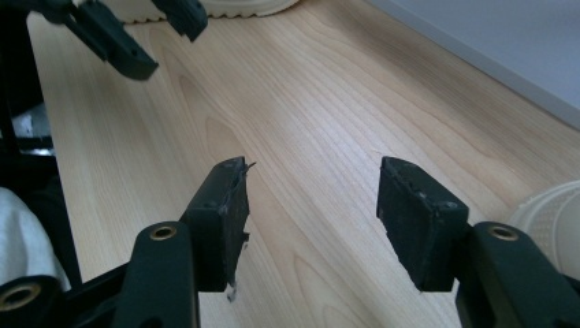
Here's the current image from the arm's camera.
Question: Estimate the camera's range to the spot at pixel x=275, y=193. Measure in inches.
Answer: 7.6 inches

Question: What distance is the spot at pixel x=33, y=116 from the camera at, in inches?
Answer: 46.6 inches

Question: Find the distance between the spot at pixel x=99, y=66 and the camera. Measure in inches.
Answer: 11.6 inches

